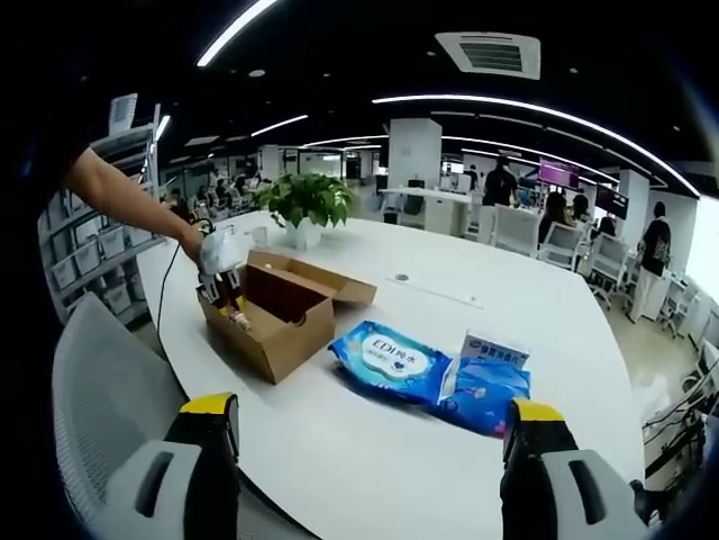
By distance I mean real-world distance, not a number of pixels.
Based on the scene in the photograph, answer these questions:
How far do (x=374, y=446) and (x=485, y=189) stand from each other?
296.3 centimetres

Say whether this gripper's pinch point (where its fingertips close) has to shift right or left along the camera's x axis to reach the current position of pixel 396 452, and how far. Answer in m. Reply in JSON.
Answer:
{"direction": "right", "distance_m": 0.021}

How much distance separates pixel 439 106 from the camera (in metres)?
3.925

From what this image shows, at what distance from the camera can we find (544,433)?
6.0 cm

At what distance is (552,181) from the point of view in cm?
226.1

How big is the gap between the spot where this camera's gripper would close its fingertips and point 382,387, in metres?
0.202

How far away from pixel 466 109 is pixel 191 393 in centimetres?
588.2

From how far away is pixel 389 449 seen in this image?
0.251 metres

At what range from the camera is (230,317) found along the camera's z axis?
0.433 m

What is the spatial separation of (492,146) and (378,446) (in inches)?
265.08

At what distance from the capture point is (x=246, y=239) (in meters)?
1.053

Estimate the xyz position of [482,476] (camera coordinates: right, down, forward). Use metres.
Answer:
(0.139, 0.232, 0.201)

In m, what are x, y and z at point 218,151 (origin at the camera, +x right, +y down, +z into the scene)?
(-3.889, -3.526, 4.416)

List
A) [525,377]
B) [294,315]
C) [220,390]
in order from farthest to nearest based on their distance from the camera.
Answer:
[294,315] > [220,390] > [525,377]

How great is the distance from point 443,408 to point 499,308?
36.5 cm

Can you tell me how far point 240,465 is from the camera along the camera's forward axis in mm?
206

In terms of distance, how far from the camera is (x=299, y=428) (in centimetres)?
27.2

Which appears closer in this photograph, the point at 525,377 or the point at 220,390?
the point at 525,377

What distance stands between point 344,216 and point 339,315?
465 millimetres

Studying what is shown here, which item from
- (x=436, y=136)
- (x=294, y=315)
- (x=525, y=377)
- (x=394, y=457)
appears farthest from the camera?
(x=436, y=136)

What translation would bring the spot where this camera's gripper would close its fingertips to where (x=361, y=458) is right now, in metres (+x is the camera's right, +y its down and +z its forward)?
(-0.022, 0.153, 0.112)

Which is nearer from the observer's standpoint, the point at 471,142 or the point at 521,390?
the point at 521,390

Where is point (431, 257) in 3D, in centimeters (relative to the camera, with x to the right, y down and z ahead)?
(22.8, -11.7, 85.4)

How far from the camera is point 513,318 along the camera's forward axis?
0.504m

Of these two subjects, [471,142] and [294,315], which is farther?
[471,142]

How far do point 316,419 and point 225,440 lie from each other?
0.850ft

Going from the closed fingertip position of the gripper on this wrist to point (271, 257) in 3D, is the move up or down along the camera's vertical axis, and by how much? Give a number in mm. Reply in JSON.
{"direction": "up", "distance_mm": 142}
